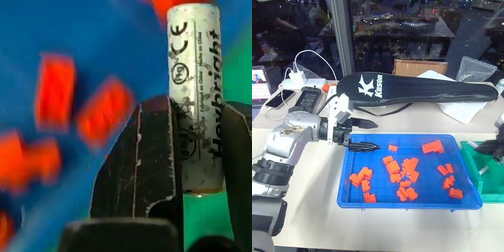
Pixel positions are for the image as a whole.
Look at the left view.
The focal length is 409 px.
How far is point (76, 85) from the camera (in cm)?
20.4
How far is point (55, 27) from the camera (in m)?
0.208
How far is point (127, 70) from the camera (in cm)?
20.8
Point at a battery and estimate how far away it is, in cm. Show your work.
Position in the image: (195, 90)
Opposite edges: (193, 3), (198, 193)
Size in pixels = sqrt((198 - 193)^2 + (193 - 3)^2) = 190 px
True size: about 4.9 cm
Distance = focal length * true size / size in pixels = 409 * 4.9 / 190 = 10.5 cm
